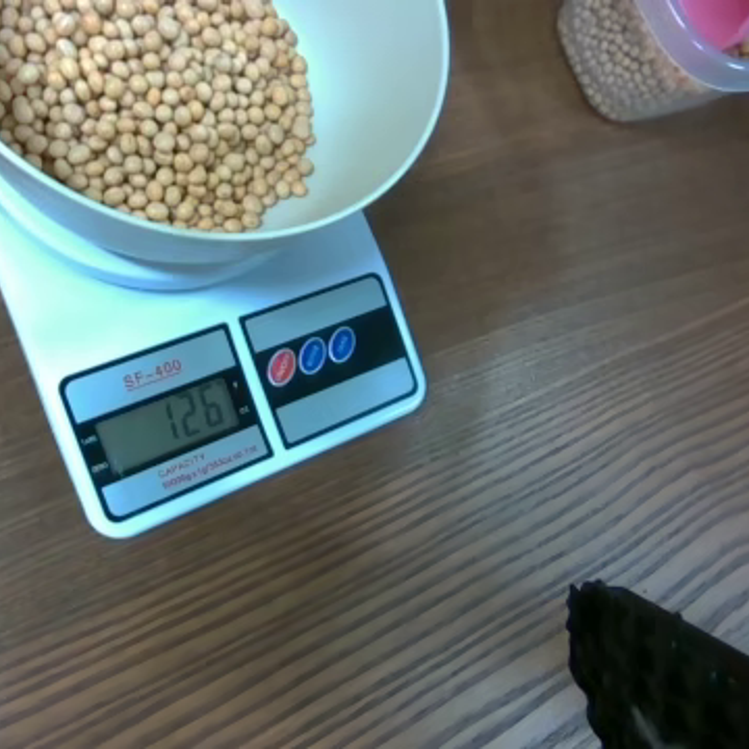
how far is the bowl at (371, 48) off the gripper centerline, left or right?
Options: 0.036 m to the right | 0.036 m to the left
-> 0.036 m to the right
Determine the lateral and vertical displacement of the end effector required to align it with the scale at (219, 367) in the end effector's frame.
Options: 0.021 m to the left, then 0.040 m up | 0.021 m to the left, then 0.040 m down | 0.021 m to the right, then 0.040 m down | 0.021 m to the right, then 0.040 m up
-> 0.021 m to the left, then 0.040 m down
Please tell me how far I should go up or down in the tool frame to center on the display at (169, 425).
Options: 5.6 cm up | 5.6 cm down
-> 5.6 cm down
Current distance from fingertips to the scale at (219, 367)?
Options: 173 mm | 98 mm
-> 173 mm
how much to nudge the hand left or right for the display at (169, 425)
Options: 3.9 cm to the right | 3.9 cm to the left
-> 3.9 cm to the left
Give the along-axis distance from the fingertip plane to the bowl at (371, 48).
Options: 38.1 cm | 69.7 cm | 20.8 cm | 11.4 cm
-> 20.8 cm
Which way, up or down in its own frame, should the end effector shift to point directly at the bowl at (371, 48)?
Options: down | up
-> up
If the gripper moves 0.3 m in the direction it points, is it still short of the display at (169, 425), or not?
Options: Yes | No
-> No
